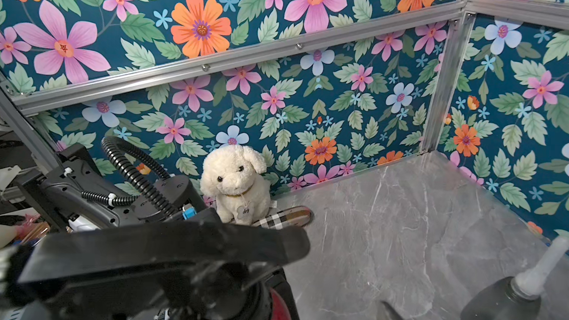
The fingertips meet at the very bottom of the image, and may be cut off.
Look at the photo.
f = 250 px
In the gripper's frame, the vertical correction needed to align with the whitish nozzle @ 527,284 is 0.198 m down.
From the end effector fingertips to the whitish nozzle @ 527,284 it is 0.440 m.
